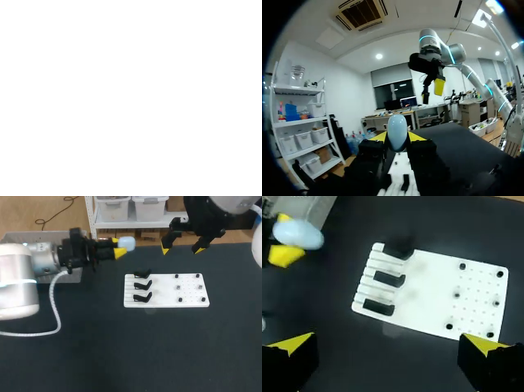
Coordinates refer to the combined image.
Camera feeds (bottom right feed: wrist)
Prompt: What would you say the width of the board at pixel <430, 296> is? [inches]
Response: Best guess: 6.2 in.

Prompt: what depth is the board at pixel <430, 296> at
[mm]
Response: Maybe 368 mm.

